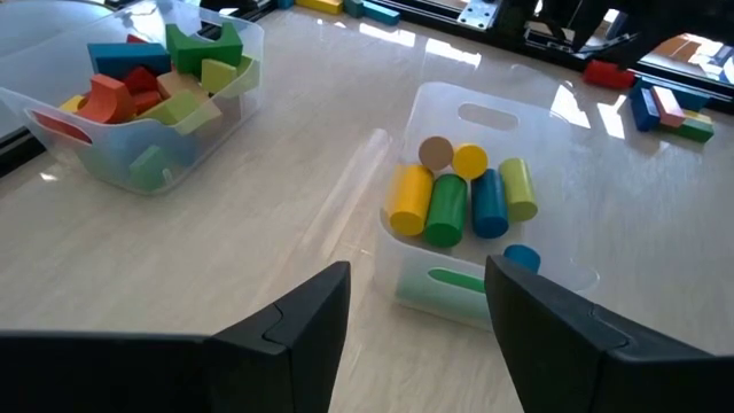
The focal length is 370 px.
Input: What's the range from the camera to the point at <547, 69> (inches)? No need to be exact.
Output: 22
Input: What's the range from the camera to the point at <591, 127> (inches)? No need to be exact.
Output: 19
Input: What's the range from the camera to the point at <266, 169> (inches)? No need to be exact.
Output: 14
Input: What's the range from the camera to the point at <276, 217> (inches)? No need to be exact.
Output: 13
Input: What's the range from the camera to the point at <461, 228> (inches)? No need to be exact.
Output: 12
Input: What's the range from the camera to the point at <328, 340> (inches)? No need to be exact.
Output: 3
